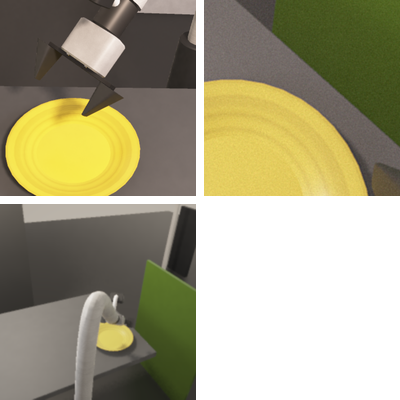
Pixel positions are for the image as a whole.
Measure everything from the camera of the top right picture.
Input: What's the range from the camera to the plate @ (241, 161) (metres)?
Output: 0.245 metres
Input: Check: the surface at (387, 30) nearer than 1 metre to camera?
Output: Yes
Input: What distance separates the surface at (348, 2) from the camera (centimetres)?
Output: 70.6 centimetres
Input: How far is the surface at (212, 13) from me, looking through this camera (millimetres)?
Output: 317 millimetres
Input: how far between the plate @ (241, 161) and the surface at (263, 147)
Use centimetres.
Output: 2.2 centimetres
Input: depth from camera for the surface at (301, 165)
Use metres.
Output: 0.250 metres
